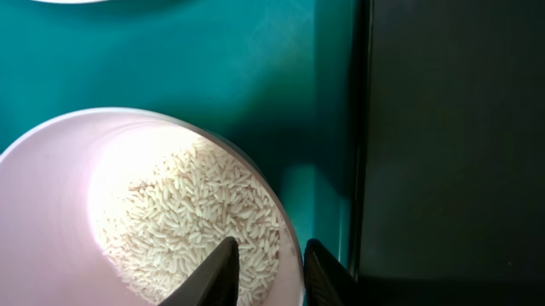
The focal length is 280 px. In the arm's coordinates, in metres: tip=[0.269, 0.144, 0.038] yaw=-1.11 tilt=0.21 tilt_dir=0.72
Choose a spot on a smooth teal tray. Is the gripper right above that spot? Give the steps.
Smooth teal tray: at (233, 64)
Spot straight below the gripper: (273, 216)
Offset right in the picture ≈ -0.020 m
Offset up in the picture ≈ 0.066 m
Picture right, in the arm's axes = (cos(yaw), sin(yaw)) = (cos(-1.11), sin(-1.11)) = (0.445, -0.896)
Picture up, in the arm's axes = (-sin(yaw), cos(yaw)) = (0.896, 0.445)
Move = offset right × picture right + offset up × picture up = -0.020 × (0.445, -0.896) + 0.066 × (0.896, 0.445) = (0.050, 0.047) m
Goal = tip + move = (0.269, 0.144) + (0.050, 0.047) = (0.319, 0.191) m
Distance to move = √(0.050² + 0.047²) = 0.069 m
Lined up (within 0.02 m)? 0.069 ≥ 0.02, so no
